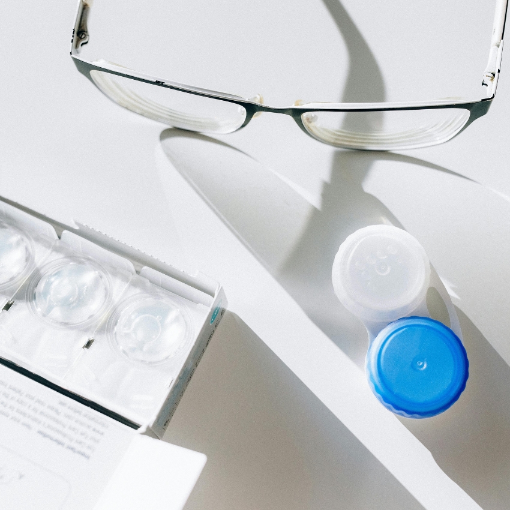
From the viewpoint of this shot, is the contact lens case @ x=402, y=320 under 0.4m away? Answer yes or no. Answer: Yes.
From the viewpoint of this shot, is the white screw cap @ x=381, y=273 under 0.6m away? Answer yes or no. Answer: Yes.
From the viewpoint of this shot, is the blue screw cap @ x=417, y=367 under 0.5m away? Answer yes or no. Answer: Yes.
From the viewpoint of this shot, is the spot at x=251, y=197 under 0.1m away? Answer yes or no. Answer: No.
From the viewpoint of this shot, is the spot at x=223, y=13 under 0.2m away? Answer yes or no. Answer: No.
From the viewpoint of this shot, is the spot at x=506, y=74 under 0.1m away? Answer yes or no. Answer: No.
